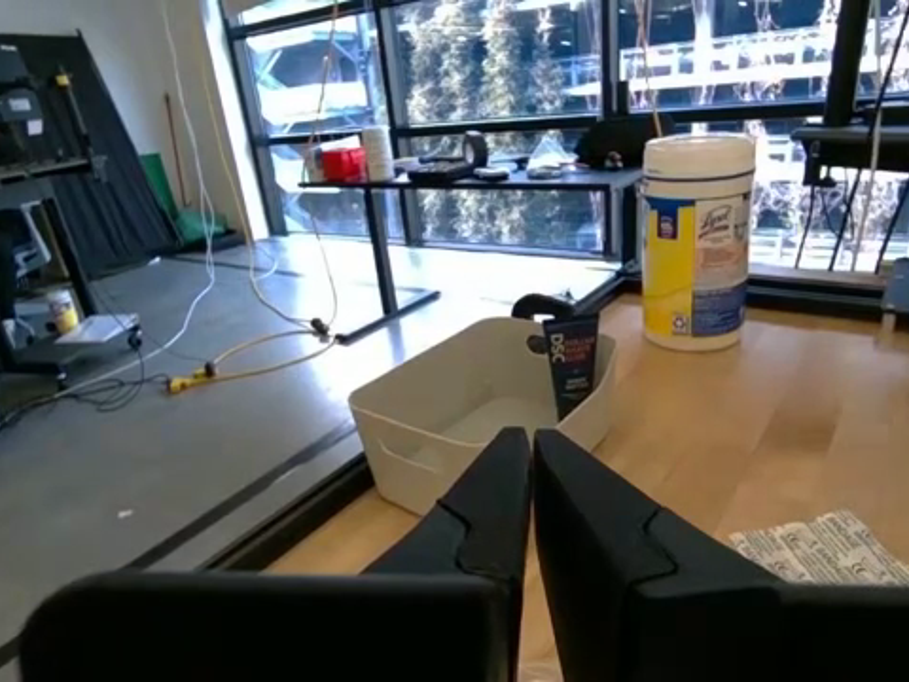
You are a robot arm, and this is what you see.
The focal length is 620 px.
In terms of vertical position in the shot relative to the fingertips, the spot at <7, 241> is further up.
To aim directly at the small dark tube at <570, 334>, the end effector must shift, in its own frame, down.
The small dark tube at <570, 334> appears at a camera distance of 48.9 cm.
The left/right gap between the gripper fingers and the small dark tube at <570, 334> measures 6.9 cm to the right.
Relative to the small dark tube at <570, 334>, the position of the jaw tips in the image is lower.
